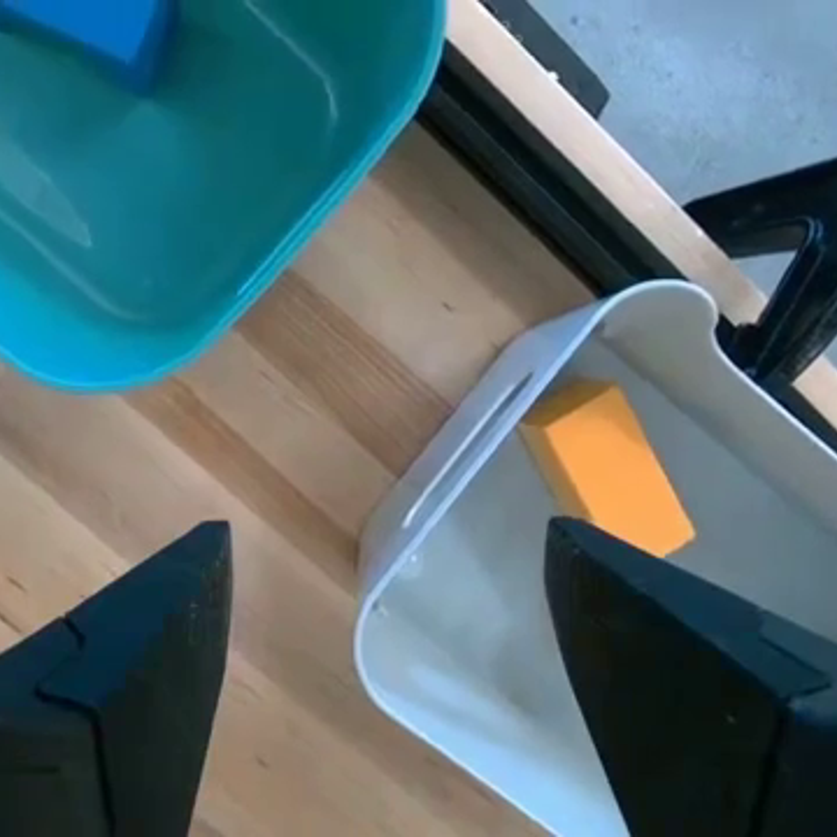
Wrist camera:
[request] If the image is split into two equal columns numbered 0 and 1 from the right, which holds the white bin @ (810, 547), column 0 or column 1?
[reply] column 0
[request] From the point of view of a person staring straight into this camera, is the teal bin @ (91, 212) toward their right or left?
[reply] right
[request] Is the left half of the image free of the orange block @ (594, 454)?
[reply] yes
